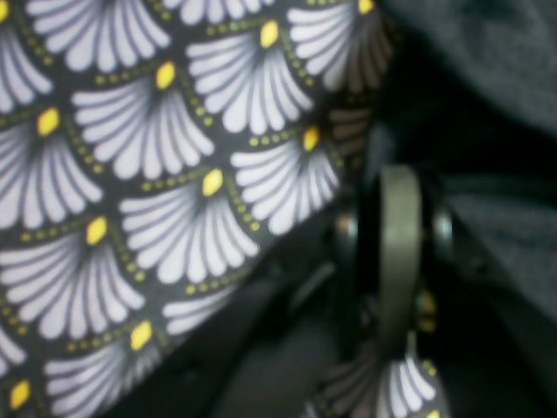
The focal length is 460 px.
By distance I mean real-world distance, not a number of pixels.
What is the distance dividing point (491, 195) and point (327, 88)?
0.051 metres

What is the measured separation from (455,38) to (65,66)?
9.4cm

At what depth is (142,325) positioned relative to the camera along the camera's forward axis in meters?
0.120

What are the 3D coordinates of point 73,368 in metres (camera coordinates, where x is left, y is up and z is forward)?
(0.048, -0.039, 0.121)

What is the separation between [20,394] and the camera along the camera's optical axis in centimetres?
12.1

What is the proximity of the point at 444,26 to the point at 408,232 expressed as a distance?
0.054 m

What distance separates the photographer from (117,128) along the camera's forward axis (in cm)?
12.2

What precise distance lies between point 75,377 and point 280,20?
0.101 metres

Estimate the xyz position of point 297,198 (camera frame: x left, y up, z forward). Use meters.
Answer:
(-0.006, 0.003, 0.121)

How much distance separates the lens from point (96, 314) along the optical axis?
0.396 feet

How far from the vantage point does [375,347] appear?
0.385 feet

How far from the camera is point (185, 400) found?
6.1cm

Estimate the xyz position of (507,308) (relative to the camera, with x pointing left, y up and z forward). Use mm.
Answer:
(-37, -16, 68)

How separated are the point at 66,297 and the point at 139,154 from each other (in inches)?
1.50

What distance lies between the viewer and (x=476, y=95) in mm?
104

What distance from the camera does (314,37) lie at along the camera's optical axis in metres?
0.121

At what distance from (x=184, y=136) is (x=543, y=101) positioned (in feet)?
0.294

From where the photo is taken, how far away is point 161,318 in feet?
0.395
